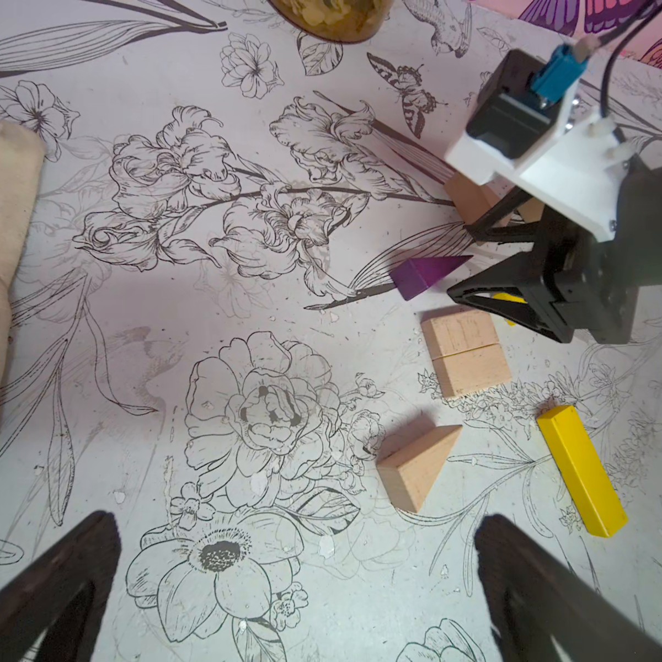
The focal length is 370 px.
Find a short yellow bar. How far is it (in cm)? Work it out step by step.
Location: (598, 504)
Edge pixels: (564, 480), (601, 463)
Span in the image = √((601 − 564)² + (480 − 463)²) = 41 px
Real span ≈ 3.4 cm
Depth = focal length × real span ÷ span in the image = 370 × 3.4 ÷ 41 = 30.7 cm
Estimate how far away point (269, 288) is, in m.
0.270
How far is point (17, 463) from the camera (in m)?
0.198
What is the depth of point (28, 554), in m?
0.190
